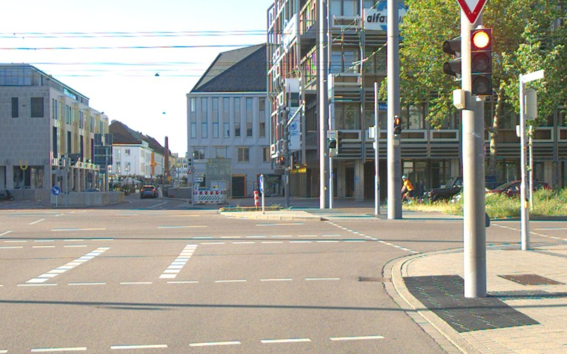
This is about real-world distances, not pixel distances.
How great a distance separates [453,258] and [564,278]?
351 centimetres

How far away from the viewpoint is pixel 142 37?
1339 inches

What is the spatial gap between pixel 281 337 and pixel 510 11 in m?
55.0

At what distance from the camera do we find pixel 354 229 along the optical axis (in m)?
24.8

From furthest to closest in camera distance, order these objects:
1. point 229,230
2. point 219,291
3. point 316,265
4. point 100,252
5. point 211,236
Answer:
point 229,230
point 211,236
point 100,252
point 316,265
point 219,291

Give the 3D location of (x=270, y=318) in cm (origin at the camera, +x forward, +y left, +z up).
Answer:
(974, 15, -149)

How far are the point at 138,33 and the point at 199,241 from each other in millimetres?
14728

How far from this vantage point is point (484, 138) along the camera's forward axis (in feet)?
221

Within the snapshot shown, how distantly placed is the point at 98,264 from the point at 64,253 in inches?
105

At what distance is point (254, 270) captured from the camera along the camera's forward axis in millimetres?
14429

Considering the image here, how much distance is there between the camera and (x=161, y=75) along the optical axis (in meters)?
36.9

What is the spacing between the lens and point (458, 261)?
1581 cm

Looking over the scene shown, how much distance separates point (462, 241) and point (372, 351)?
13643mm

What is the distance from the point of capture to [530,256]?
1653 centimetres

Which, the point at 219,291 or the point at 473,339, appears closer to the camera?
the point at 473,339

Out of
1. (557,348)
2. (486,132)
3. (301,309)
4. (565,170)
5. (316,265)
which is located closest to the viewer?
(557,348)

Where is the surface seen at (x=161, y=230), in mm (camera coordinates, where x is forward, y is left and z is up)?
(24951, 3451, -1434)

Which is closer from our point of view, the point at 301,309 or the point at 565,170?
the point at 301,309

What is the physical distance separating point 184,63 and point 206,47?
10.5ft

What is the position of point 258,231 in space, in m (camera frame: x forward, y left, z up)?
(24.54, 0.71, -1.43)

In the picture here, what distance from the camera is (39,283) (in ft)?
41.4

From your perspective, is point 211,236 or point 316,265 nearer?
point 316,265

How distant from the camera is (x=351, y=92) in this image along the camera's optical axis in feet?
219
